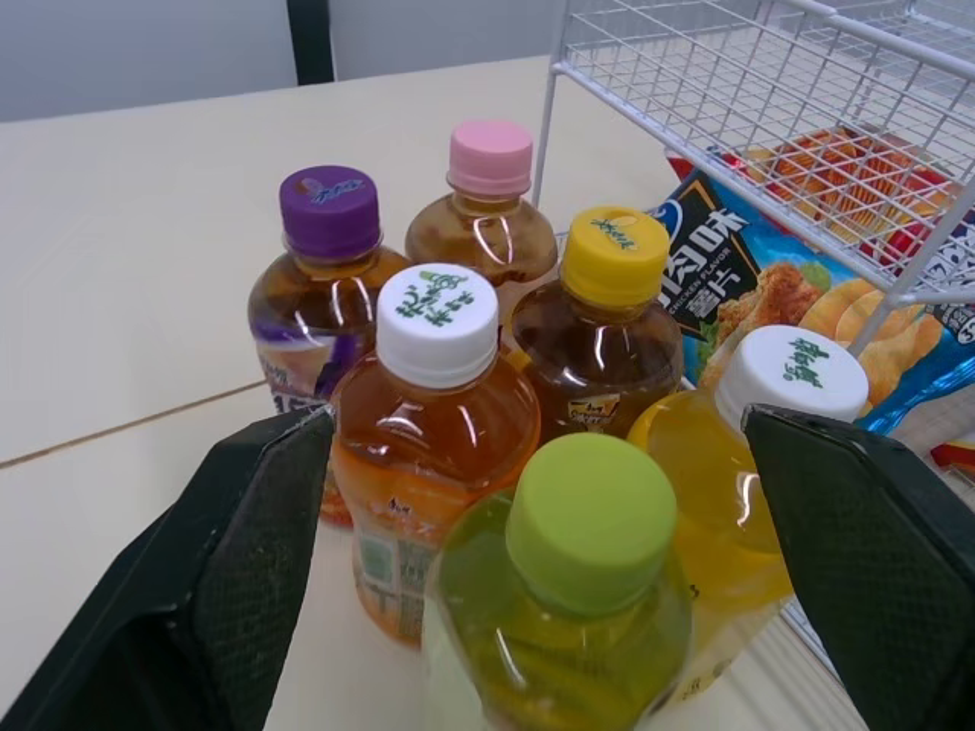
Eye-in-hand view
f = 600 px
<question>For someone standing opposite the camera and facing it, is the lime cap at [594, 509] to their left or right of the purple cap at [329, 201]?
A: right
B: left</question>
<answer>B: left</answer>
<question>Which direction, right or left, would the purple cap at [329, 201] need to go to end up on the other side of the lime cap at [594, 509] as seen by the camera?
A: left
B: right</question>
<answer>B: right</answer>
